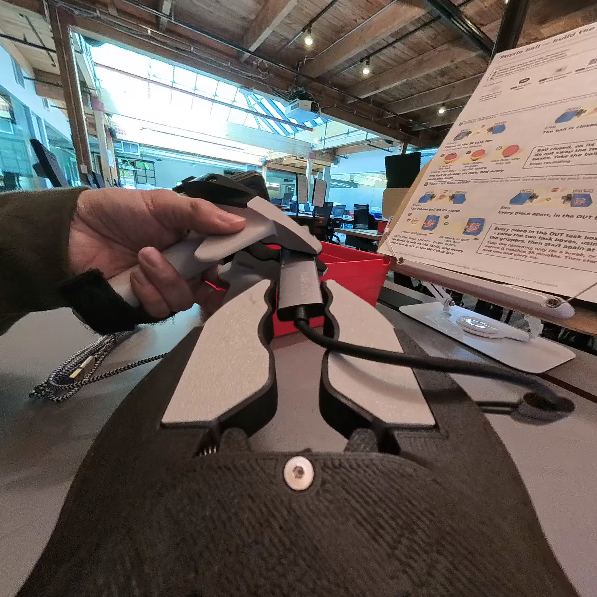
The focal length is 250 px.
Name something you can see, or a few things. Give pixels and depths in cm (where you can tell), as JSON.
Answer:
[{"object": "red plastic bin", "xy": [352, 271], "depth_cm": 37.7}, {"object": "stand", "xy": [485, 289], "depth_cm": 31.4}, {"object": "table", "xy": [80, 452]}, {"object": "braided black-and-white usb-c cable", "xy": [74, 374]}, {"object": "thick black cable", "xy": [420, 360]}]

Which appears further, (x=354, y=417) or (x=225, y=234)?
(x=225, y=234)

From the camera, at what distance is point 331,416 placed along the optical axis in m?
0.075

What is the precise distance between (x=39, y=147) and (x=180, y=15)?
4921 mm

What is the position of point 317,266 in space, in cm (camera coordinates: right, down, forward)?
(1.1, -1.9, 15.4)

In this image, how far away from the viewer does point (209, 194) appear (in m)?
0.172

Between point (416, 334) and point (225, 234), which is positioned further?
point (416, 334)

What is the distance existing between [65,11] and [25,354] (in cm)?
580.8

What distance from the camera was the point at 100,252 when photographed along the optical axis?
169mm

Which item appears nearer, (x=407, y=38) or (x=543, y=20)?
(x=543, y=20)

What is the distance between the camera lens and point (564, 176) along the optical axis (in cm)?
30.9

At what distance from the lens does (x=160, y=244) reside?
18.0 centimetres

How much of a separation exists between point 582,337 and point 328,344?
91.05 inches

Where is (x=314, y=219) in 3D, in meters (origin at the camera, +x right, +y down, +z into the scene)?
(0.232, -1.137, 3.628)

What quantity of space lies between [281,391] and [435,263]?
0.293 meters

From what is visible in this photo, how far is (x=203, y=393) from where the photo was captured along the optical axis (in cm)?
6.9

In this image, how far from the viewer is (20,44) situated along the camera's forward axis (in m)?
4.307

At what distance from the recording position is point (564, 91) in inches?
13.85
